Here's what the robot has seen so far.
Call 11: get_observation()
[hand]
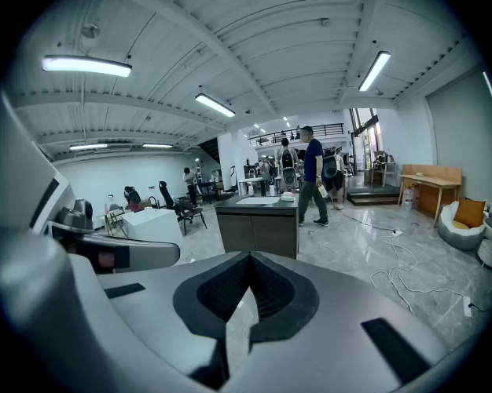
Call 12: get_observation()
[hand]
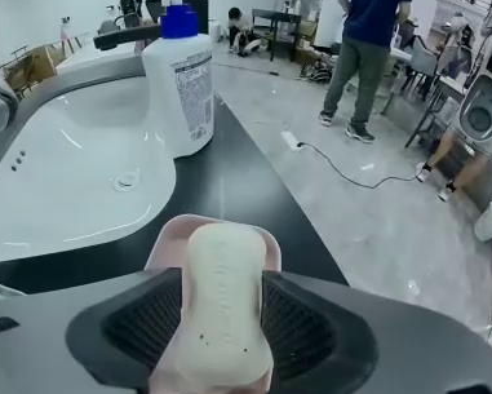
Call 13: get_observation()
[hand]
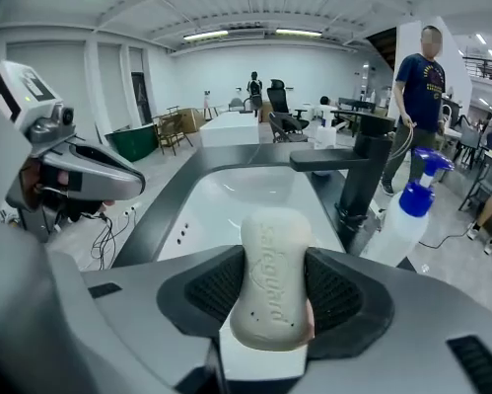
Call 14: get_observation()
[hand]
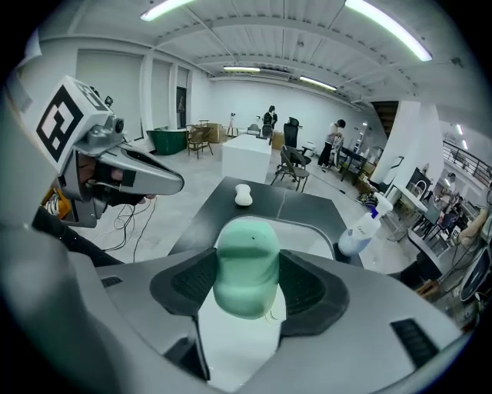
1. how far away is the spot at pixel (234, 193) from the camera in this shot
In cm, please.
40 cm
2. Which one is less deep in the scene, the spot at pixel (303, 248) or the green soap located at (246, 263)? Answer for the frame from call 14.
The green soap located at (246, 263)
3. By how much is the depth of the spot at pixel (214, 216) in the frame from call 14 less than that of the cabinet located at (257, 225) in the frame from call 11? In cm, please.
72 cm
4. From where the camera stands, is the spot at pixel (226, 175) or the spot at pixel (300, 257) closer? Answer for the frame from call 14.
The spot at pixel (300, 257)
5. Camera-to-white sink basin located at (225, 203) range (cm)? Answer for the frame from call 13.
45 cm
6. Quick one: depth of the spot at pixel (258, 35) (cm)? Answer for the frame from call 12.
308 cm
